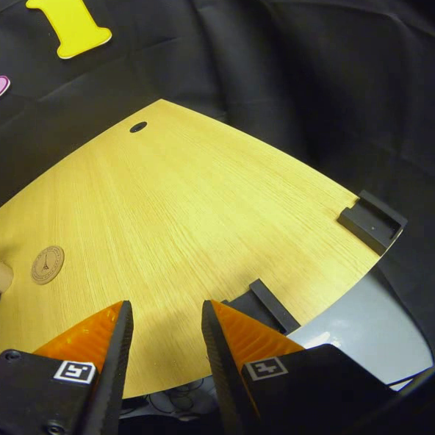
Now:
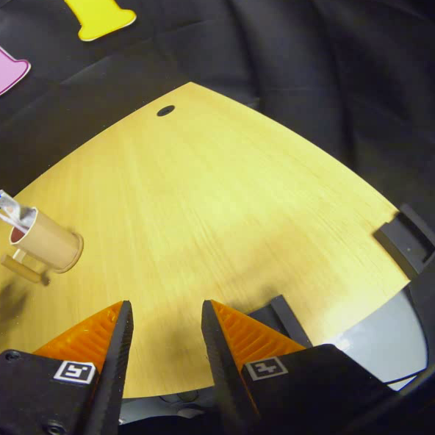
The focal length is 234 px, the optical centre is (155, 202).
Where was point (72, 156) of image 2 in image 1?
[48, 172]
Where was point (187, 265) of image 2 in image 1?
[167, 263]
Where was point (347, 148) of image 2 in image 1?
[306, 150]
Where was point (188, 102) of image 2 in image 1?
[159, 118]
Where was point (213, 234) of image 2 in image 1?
[189, 234]
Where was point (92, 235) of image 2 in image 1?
[73, 244]
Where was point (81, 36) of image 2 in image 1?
[60, 53]
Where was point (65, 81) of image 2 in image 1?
[43, 99]
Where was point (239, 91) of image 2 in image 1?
[207, 106]
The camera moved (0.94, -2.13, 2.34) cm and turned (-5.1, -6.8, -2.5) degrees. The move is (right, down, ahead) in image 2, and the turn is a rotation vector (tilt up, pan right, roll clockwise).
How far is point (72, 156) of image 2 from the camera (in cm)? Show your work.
Match in image 1: (48, 172)
Lens distortion: too large to triangulate
Depth ≈ 74.1 cm
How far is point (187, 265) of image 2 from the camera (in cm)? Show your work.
Match in image 1: (167, 263)
Lens distortion: too large to triangulate
Depth ≈ 26.7 cm
